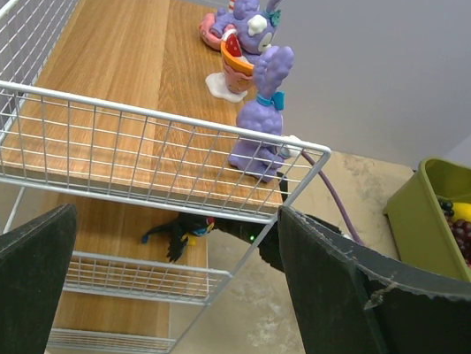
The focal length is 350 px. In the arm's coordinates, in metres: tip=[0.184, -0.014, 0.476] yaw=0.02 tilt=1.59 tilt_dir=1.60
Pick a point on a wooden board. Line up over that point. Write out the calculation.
Wooden board: pixel (131, 48)
Spot straight below the gripper: (153, 268)
Error right in the picture ≈ -0.038 m
Error up in the picture ≈ 0.212 m
Picture right, in the arm's axes = (cos(yaw), sin(yaw)) = (cos(0.02), sin(0.02)) = (1.000, 0.020)
Picture up, in the arm's axes = (-sin(yaw), cos(yaw)) = (-0.020, 1.000)
Move = error right × picture right + error up × picture up = -0.038 × (1.000, 0.020) + 0.212 × (-0.020, 1.000) = (-0.042, 0.211) m
Target = tip + move = (0.184, -0.014) + (-0.042, 0.211) = (0.142, 0.197) m
Distance to move = √((-0.042)² + 0.211²) = 0.215 m
Already lined up (within 0.02 m)? 0.215 ≥ 0.02, so no
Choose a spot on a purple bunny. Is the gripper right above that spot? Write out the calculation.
Purple bunny: pixel (256, 29)
Spot straight below the gripper: (153, 268)
Error right in the picture ≈ 0.052 m
Error up in the picture ≈ 0.160 m
Picture right, in the arm's axes = (cos(yaw), sin(yaw)) = (cos(0.02), sin(0.02)) = (1.000, 0.020)
Picture up, in the arm's axes = (-sin(yaw), cos(yaw)) = (-0.020, 1.000)
Move = error right × picture right + error up × picture up = 0.052 × (1.000, 0.020) + 0.160 × (-0.020, 1.000) = (0.049, 0.161) m
Target = tip + move = (0.184, -0.014) + (0.049, 0.161) = (0.233, 0.147) m
Distance to move = √(0.049² + 0.161²) = 0.168 m
Lined up (within 0.02 m)? 0.168 ≥ 0.02, so no
